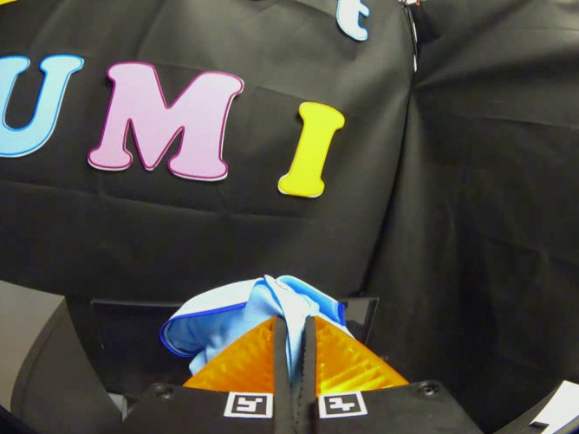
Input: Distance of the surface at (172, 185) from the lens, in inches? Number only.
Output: 25.0
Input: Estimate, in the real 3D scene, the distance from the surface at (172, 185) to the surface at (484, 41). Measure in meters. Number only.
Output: 1.019
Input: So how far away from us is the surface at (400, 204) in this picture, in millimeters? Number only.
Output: 889
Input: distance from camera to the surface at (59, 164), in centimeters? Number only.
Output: 49.6
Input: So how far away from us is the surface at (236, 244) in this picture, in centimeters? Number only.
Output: 73.4
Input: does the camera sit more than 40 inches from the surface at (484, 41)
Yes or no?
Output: No
